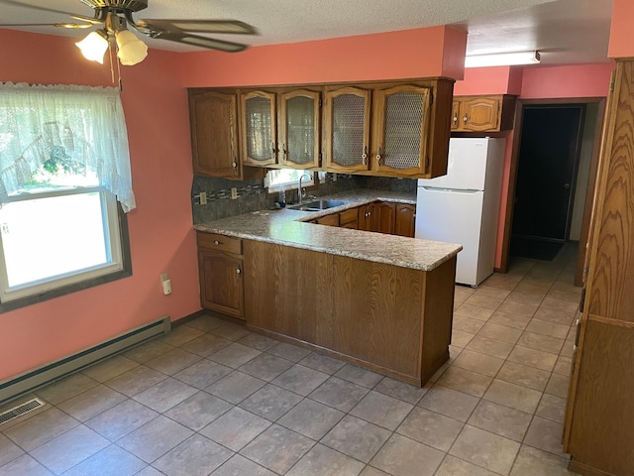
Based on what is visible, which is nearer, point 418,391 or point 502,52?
point 418,391

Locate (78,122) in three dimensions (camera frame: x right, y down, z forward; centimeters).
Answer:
(-153, -74, 295)

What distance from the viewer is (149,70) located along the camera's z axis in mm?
3420

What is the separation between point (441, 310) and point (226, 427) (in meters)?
1.60

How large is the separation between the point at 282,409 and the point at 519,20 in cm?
259

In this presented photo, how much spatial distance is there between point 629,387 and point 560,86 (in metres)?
3.59

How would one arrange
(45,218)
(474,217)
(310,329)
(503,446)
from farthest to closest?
(474,217), (310,329), (45,218), (503,446)

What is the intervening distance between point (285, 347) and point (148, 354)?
1.05m

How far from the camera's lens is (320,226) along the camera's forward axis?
12.5ft

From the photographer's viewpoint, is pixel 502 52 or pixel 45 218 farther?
pixel 502 52

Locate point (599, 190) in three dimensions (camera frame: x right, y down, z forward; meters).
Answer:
(1.25, -0.21, 2.04)

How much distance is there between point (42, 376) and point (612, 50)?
143 inches

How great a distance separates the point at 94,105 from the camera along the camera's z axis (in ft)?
9.96

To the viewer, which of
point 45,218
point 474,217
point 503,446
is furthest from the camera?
point 474,217

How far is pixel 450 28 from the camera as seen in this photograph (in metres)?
2.61

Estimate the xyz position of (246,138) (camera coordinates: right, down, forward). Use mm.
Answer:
(-567, -796, 3676)

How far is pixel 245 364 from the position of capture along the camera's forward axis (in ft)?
11.0

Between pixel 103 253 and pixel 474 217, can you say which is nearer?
pixel 103 253

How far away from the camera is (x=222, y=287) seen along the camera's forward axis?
3982 millimetres

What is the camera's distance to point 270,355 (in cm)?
348

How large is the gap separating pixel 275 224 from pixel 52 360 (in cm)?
190

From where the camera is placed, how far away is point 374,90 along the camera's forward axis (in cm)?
301

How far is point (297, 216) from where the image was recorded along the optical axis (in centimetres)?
422
